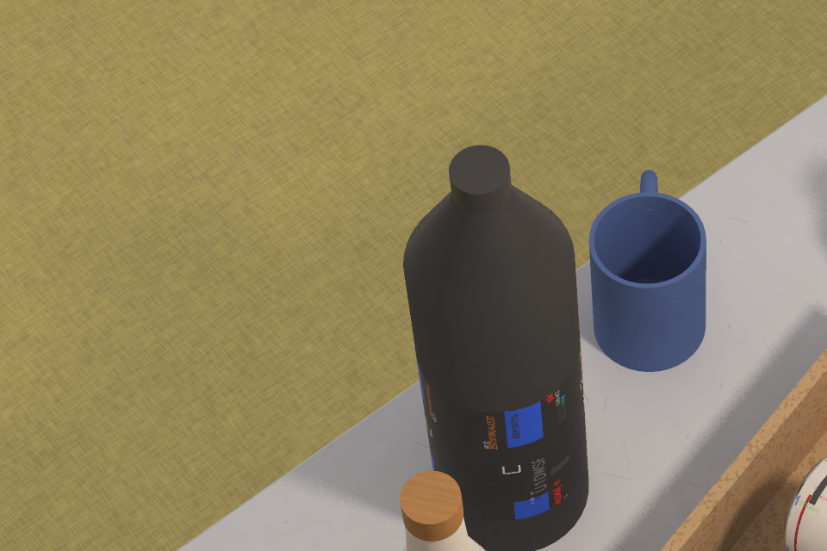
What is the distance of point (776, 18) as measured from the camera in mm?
2633

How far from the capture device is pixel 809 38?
261.7 centimetres

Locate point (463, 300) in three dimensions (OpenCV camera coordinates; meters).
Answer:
(0.025, 0.012, 1.468)

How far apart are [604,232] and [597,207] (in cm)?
83.7

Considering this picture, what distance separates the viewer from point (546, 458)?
159.0 cm

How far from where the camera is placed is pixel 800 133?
1815mm

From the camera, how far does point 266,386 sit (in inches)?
96.71

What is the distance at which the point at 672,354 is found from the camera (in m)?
1.715

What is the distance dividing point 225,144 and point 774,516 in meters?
1.043

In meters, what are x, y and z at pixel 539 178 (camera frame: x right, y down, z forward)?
(0.110, -0.084, 2.554)

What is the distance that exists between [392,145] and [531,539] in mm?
974

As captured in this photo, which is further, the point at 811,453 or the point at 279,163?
the point at 279,163

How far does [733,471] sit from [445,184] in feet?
3.245

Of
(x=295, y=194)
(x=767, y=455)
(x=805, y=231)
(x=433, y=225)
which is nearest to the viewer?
(x=433, y=225)

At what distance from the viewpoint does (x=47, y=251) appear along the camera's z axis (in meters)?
2.553

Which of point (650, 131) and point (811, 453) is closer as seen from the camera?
point (811, 453)

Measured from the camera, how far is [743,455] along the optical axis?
5.260 ft
